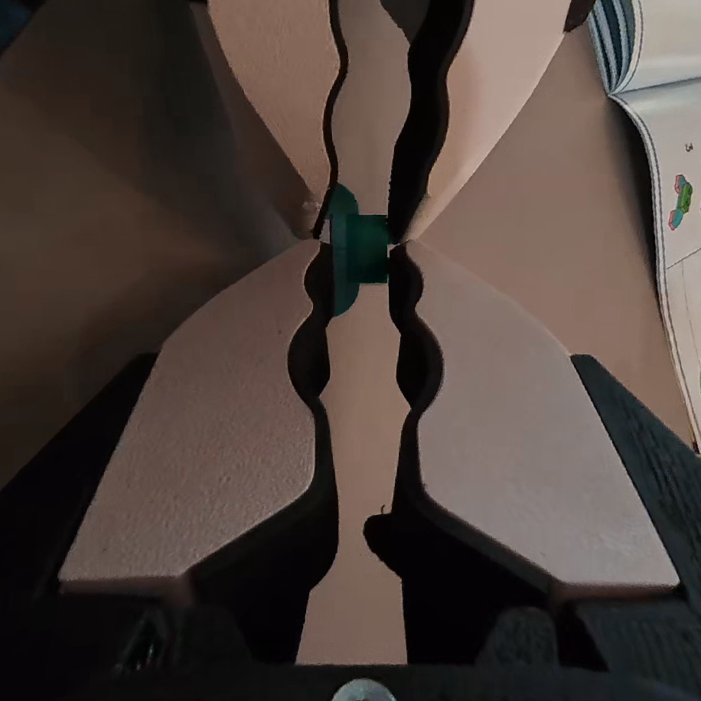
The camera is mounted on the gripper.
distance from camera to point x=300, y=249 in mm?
Around 121 mm.
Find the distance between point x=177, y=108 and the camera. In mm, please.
Around 144 mm.
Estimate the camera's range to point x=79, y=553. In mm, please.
Around 70 mm.
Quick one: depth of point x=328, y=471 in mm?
Around 79 mm.
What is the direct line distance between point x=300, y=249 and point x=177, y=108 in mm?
Around 55 mm.
